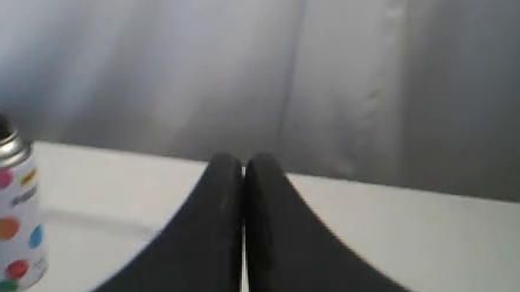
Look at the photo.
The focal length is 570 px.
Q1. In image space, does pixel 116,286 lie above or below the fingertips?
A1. below

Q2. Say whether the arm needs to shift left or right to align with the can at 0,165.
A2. left

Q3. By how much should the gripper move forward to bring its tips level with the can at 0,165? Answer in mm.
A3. 333mm

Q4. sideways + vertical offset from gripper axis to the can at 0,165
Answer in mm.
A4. 196mm to the left, then 176mm down

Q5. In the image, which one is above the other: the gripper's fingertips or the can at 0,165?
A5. the can at 0,165

